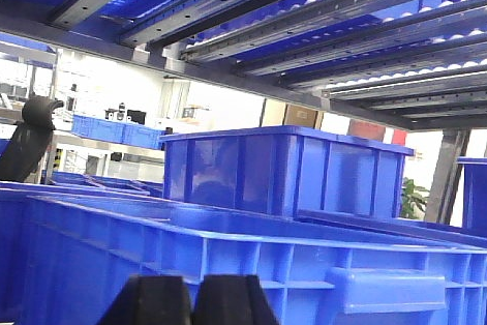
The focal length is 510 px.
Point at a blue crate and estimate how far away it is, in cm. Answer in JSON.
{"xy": [274, 170], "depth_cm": 92.8}
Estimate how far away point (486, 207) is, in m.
1.127
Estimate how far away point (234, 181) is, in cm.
102.8
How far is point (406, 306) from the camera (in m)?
0.361
